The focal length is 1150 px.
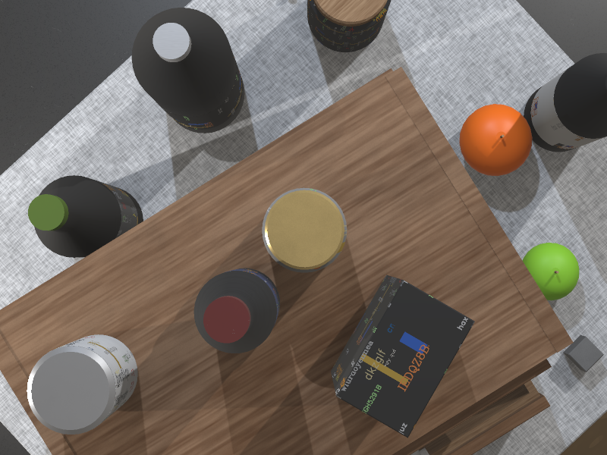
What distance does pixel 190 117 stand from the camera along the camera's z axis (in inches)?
43.42

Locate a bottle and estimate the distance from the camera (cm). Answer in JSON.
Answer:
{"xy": [189, 69], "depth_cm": 97.4}

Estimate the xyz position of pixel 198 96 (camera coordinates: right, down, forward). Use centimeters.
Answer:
(-9.2, -11.5, 100.8)

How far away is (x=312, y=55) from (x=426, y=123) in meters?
0.305

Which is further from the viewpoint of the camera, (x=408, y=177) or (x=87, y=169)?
(x=87, y=169)

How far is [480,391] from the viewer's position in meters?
0.974

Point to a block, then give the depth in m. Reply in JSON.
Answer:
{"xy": [583, 353], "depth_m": 1.217}

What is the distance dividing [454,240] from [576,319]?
32.8 centimetres

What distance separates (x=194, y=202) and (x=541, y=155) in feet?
1.464

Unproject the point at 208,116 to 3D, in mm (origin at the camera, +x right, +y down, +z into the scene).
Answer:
(-92, -108, 1115)

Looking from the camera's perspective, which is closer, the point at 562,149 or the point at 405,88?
the point at 405,88

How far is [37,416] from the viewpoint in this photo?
0.855 meters

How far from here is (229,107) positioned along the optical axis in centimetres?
115.0

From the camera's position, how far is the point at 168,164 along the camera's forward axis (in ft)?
4.095

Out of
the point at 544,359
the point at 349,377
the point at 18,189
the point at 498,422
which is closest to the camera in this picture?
the point at 349,377

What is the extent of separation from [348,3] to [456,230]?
0.875 ft

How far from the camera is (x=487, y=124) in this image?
118.3cm

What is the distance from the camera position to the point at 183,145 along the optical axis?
1.249 meters

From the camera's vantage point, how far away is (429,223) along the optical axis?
0.977 m
